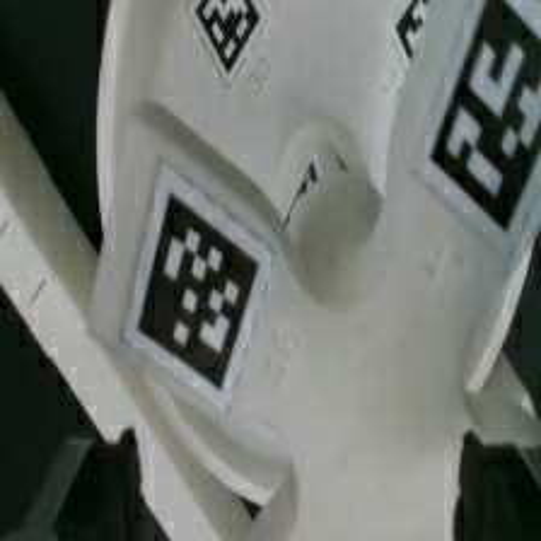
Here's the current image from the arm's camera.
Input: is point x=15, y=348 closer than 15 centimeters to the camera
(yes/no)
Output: No.
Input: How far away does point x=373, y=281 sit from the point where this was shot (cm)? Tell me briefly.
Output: Point x=373, y=281 is at a depth of 8.2 centimeters.
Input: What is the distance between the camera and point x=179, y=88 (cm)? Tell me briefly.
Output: The distance between the lens and point x=179, y=88 is 17.4 centimeters.
